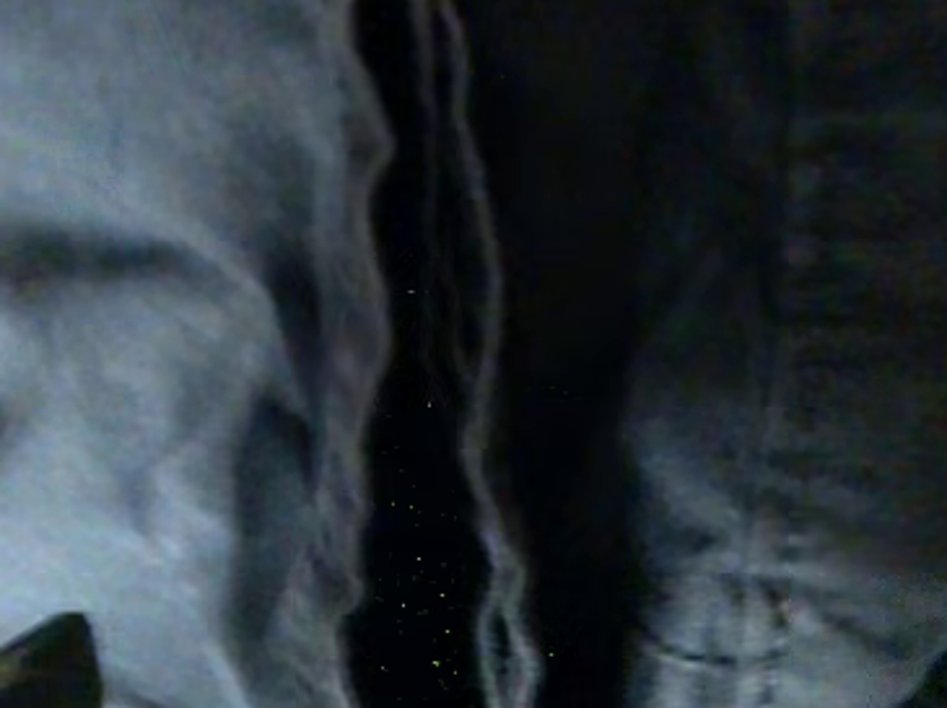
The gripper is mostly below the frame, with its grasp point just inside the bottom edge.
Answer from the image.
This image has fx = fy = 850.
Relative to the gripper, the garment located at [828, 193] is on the right.
